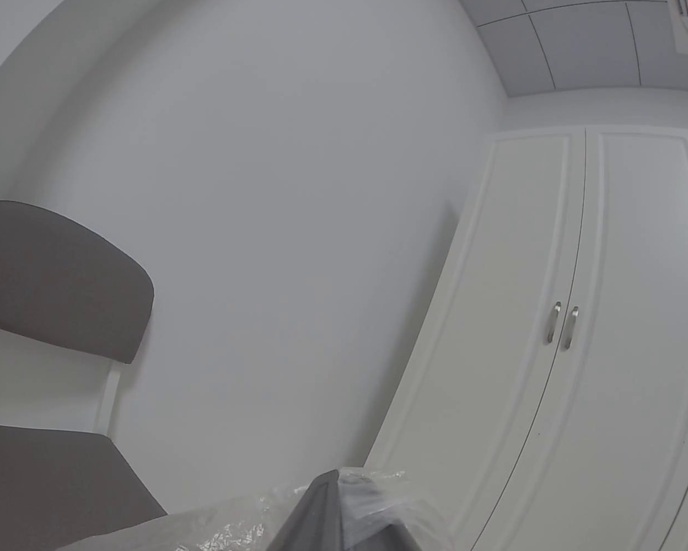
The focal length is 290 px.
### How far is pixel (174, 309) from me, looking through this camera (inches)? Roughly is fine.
23 inches.

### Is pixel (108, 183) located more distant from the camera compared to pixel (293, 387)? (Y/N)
N.

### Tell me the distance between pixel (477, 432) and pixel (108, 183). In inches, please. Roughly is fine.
40 inches.

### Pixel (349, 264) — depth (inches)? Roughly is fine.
36 inches.

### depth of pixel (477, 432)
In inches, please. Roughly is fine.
24 inches.

